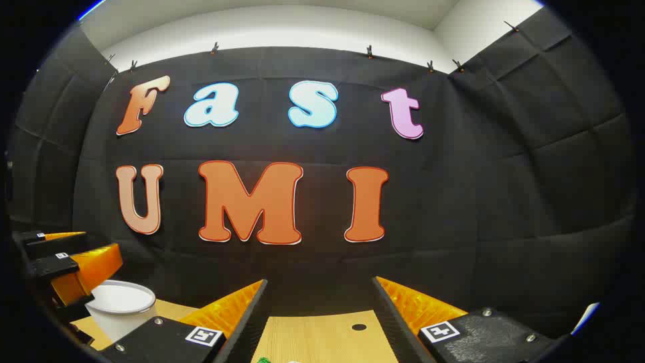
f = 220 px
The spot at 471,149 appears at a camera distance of 81.9 cm.
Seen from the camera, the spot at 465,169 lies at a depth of 79.9 cm.
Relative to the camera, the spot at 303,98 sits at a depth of 75.0 cm.
